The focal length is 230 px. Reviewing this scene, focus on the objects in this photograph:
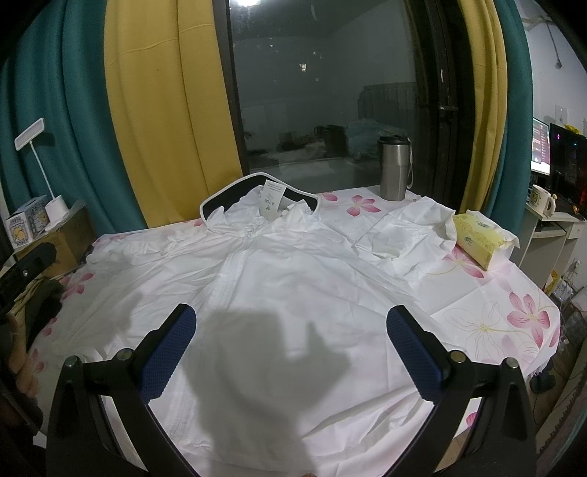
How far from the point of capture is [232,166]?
0.52 meters

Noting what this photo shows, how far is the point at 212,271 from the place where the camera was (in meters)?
0.37

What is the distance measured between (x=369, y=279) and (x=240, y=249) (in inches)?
9.12

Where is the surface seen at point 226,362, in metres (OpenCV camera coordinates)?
(-0.072, 0.132, 0.218)

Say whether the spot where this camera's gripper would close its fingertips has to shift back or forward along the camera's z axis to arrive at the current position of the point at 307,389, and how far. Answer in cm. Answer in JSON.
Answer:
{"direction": "forward", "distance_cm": 6.5}

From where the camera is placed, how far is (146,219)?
1.773 feet

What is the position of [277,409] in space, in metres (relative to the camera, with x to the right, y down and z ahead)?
(-0.014, 0.161, 0.176)

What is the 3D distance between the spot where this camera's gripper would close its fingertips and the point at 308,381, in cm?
13.0

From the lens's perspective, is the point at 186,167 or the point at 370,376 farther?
the point at 186,167

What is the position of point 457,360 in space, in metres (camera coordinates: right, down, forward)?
(0.062, 0.044, 0.059)

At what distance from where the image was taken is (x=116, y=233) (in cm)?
54.2

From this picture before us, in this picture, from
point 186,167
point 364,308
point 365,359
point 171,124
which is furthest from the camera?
point 186,167

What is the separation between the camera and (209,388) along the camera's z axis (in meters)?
0.19

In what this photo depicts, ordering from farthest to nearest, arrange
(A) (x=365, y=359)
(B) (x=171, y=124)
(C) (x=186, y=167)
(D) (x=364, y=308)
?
(C) (x=186, y=167)
(B) (x=171, y=124)
(D) (x=364, y=308)
(A) (x=365, y=359)

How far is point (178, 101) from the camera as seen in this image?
0.38 m

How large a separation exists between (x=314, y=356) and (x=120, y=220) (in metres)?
0.63

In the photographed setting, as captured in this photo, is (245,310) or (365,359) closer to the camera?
(365,359)

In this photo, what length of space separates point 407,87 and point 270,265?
0.89 metres

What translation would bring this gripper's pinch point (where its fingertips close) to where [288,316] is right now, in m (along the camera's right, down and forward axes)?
(-0.005, 0.057, 0.152)

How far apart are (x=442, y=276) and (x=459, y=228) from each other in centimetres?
10.9

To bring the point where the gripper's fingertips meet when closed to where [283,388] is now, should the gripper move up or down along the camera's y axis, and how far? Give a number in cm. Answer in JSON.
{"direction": "down", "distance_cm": 11.1}

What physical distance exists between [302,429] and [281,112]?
29.23 inches

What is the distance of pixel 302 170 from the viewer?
776 mm

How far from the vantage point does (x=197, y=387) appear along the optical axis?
0.19 metres

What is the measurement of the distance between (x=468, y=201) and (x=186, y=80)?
1.02 meters

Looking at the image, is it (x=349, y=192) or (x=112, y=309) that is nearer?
(x=112, y=309)

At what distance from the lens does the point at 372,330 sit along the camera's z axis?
0.802 ft
